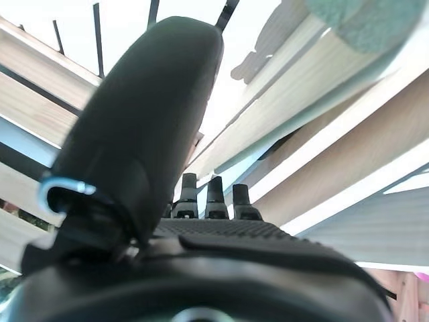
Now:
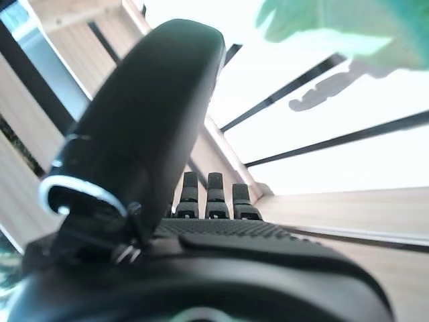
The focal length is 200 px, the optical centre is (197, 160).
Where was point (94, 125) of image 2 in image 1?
on the gripper
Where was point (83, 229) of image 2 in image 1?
on the gripper
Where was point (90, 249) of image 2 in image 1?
on the gripper
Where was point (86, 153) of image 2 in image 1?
on the gripper
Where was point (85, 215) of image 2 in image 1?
on the gripper
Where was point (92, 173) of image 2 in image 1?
on the gripper
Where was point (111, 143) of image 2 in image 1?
on the gripper
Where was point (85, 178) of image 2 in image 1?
on the gripper
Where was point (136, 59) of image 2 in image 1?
on the gripper
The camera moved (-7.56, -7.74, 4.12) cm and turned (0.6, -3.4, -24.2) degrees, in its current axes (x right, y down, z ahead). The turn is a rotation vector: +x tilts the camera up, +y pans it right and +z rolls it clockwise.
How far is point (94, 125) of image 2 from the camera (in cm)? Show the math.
Match in image 1: it moves with the camera, so can't triangulate
Estimated depth ~ 5.6 cm
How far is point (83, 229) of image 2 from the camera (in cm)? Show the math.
Match in image 1: it moves with the camera, so can't triangulate
Estimated depth ~ 5.1 cm
